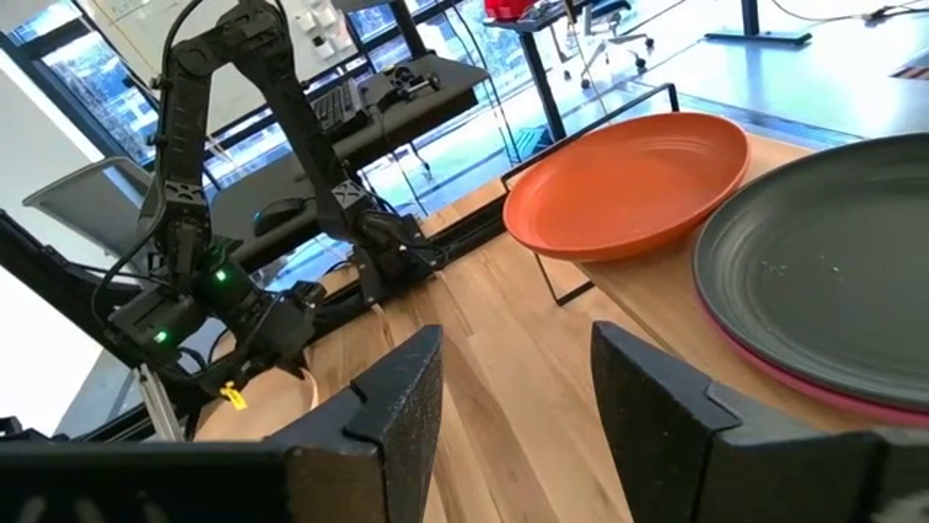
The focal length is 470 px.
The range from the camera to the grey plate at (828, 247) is 0.276 m.
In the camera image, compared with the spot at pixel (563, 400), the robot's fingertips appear higher.
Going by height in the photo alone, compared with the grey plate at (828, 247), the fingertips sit lower.
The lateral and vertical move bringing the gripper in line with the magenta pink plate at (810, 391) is 0.144 m to the right and 0.075 m down.
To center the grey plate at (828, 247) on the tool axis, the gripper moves 0.198 m to the right and 0.033 m down.
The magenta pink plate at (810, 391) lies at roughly 0.215 m from the camera.
